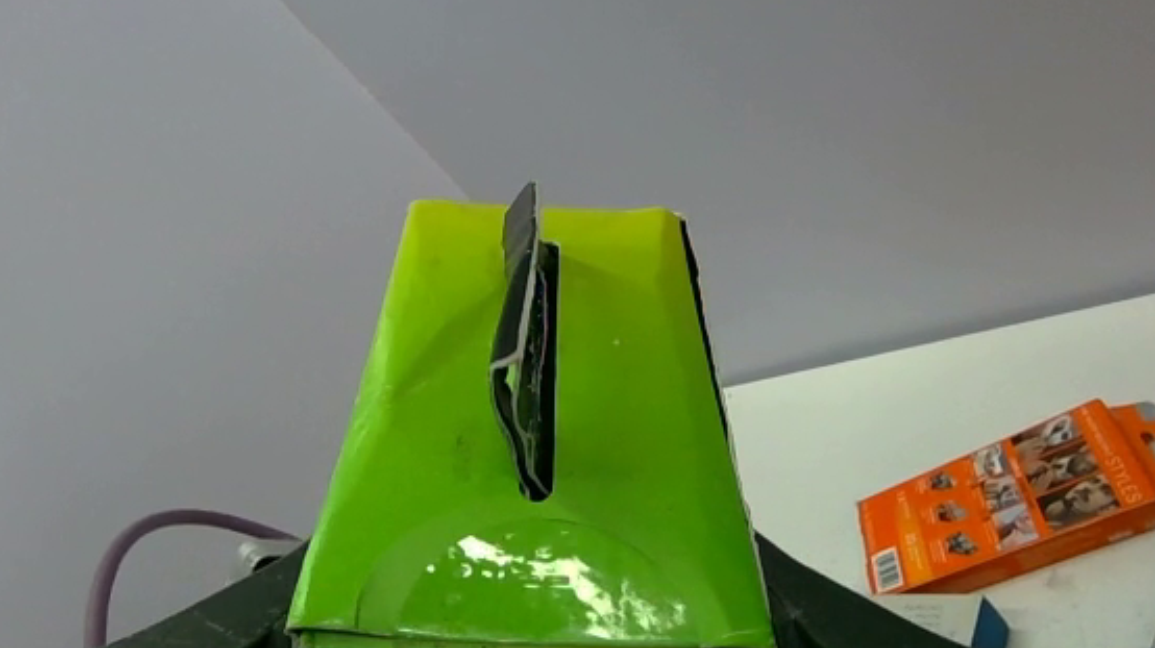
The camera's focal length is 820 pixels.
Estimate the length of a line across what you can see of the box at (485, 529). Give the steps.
True size: about 4.9 cm
Endpoints: (322, 513), (755, 557)
Size in the image = sqrt((755 - 322)^2 + (557 - 513)^2) = 435 px
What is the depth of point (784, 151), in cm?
67.6
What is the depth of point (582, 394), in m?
0.106
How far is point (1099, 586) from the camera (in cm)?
46.6
